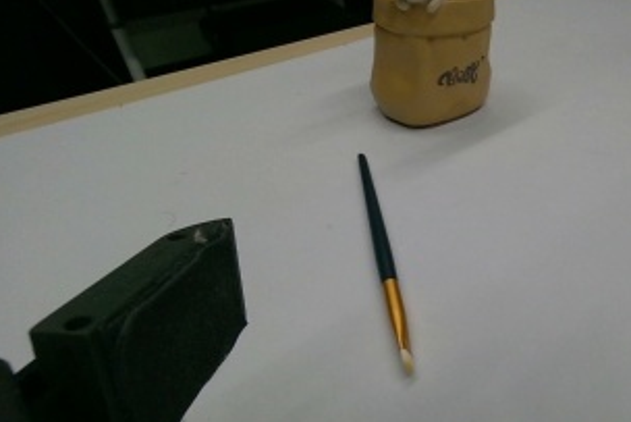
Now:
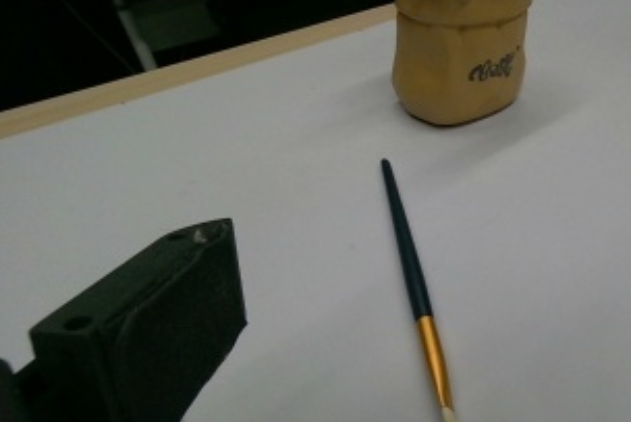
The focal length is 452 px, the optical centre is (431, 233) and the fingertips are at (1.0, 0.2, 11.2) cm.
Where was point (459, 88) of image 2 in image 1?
[430, 92]
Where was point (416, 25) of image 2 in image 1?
[390, 36]
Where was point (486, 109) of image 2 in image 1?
[455, 112]
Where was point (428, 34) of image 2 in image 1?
[401, 43]
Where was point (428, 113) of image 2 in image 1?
[402, 115]
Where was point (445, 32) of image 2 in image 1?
[415, 41]
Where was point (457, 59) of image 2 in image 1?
[427, 65]
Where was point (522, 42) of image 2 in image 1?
[486, 53]
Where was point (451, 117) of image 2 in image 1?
[423, 118]
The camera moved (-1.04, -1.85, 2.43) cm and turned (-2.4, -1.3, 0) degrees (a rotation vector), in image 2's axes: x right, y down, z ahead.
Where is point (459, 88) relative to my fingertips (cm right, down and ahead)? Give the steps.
Match in image 1: (430, 92)
Lens distortion: small
With the camera's turn undone = (430, 92) rotated by (2.4, 1.3, 0) degrees = (440, 71)
Parallax in x = 440 - 459 = -19 px
Pixels from centre = 440 - 431 = 9 px
Depth = (focal length * move right - pixels from centre * move ahead) / parallax = (452 * (-1.04) - 9 * 2.43) / (-19) = (-470.08 - 21.87) / (-19) = -491.95 / (-19) = 25.9 cm
Right of the camera = (x - centre x) * depth / focal length = (459 - 431) * 25.9 / 452 = 1.6 cm
Down from the camera = (y - centre y) * depth / focal length = (88 - 233) * 25.9 / 452 = -8.3 cm
From the fingertips = (right, down, depth) - fingertips = (1.6, -8.3, 25.9) - (1.0, 0.2, 11.2) = (0.6, -8.5, 14.7) cm
Would the fingertips close on that exact spot? no
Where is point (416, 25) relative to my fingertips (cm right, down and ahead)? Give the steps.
Match in image 1: (390, 36)
Lens distortion: small
With the camera's turn undone = (390, 36) rotated by (2.4, 1.3, 0) degrees = (400, 13)
Parallax in x = 400 - 416 = -16 px
Pixels from centre = 400 - 431 = -31 px
Depth = (focal length * move right - pixels from centre * move ahead) / parallax = (452 * (-1.04) - (-31) * 2.43) / (-16) = (-470.08 - (-75.33)) / (-16) = -394.75 / (-16) = 24.7 cm
Right of the camera = (x - centre x) * depth / focal length = (416 - 431) * 24.7 / 452 = -0.8 cm
Down from the camera = (y - centre y) * depth / focal length = (25 - 233) * 24.7 / 452 = -11.4 cm
From the fingertips = (right, down, depth) - fingertips = (-0.8, -11.4, 24.7) - (1.0, 0.2, 11.2) = (-1.8, -11.6, 13.5) cm
Would the fingertips close on that exact spot? no
